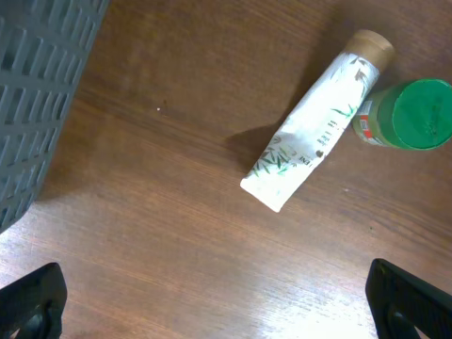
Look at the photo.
<question>To aim straight at the grey basket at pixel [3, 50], how far up or down in the gripper's own frame should the gripper travel?</question>
<answer>0.057 m up</answer>
<question>Is the grey basket found on the right side of the jaws from the camera's view?</question>
<answer>No</answer>
<question>After going 0.2 m forward, am I still short of the grey basket?</question>
<answer>No</answer>
